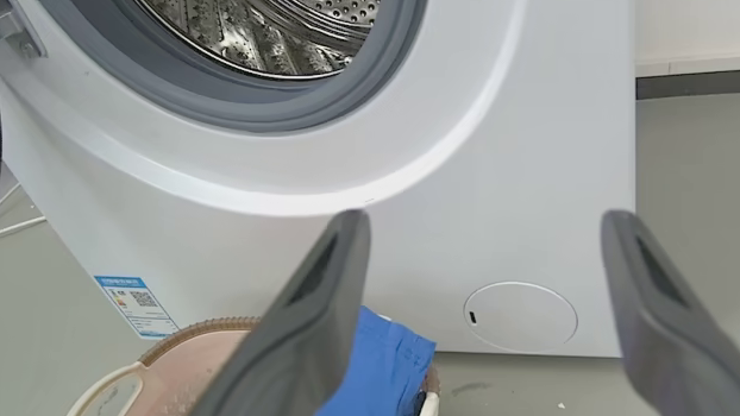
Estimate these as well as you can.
<question>Please identify which of the spot at (632, 283) and the spot at (465, 101) is nearest the camera. Reply in plain English.</question>
<answer>Measured from the camera, the closer of the spot at (632, 283) and the spot at (465, 101) is the spot at (632, 283).</answer>
<question>Please identify which of the spot at (522, 273) and the spot at (26, 253) is nearest the camera. Reply in plain English.</question>
<answer>Measured from the camera, the closer of the spot at (522, 273) and the spot at (26, 253) is the spot at (522, 273).</answer>
<question>Please identify which of the spot at (93, 131) and the spot at (576, 41) is nearest the camera. Reply in plain English.</question>
<answer>Measured from the camera, the closer of the spot at (93, 131) and the spot at (576, 41) is the spot at (576, 41).</answer>
<question>What is the Euclidean distance between the spot at (26, 253) and the spot at (522, 273)? Reply in plain English.</question>
<answer>Going straight from the spot at (26, 253) to the spot at (522, 273) covers 96cm.</answer>
